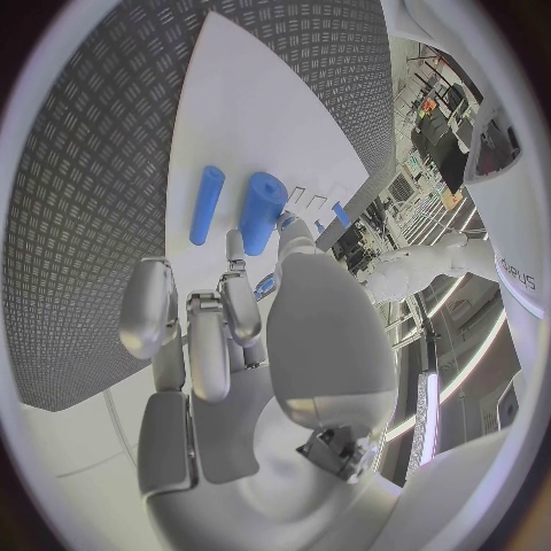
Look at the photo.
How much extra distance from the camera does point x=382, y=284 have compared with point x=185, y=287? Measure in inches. 5.2 inches
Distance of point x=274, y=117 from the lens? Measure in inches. 3.7 inches
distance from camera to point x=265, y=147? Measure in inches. 4.4 inches
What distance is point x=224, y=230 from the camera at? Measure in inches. 6.3 inches
